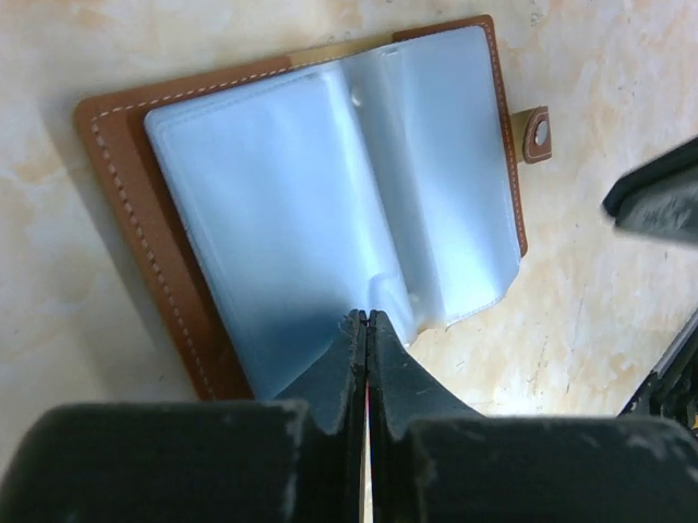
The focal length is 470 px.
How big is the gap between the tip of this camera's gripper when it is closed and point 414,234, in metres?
0.035

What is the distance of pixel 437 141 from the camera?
0.160 metres

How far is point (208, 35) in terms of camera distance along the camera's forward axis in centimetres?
12.0

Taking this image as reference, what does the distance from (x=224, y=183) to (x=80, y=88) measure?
0.036m

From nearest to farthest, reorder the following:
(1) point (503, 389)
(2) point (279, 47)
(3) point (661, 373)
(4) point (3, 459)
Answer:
(4) point (3, 459)
(2) point (279, 47)
(1) point (503, 389)
(3) point (661, 373)

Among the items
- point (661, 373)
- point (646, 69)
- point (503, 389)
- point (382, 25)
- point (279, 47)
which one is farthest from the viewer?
point (661, 373)

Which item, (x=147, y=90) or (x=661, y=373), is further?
(x=661, y=373)

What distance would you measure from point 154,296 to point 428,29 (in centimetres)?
13.0

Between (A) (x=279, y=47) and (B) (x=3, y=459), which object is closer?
(B) (x=3, y=459)

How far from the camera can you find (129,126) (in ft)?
0.357

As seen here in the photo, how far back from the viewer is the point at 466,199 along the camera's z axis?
0.171m

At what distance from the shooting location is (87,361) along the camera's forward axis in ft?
0.361

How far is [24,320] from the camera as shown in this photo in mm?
102

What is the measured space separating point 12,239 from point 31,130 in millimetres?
23

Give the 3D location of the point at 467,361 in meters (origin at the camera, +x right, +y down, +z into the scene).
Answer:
(0.052, 0.043, 0.203)

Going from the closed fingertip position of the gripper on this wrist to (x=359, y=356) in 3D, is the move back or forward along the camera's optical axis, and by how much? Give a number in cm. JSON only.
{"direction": "back", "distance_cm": 4.5}

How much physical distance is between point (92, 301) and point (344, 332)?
0.196 ft

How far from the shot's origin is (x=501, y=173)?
18.3 cm

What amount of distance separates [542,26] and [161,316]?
0.208 m

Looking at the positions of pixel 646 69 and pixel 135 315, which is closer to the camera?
pixel 135 315

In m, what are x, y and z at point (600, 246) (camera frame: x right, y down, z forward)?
(0.153, -0.009, 0.279)

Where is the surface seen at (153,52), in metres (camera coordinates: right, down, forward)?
(-0.046, -0.049, 0.112)

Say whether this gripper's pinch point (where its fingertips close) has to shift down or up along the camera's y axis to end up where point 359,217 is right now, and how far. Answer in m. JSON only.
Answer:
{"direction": "up", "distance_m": 0.033}

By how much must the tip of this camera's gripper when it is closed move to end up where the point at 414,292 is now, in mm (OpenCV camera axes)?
(18, -8, 18)

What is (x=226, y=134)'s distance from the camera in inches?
4.74

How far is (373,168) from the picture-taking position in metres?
0.153
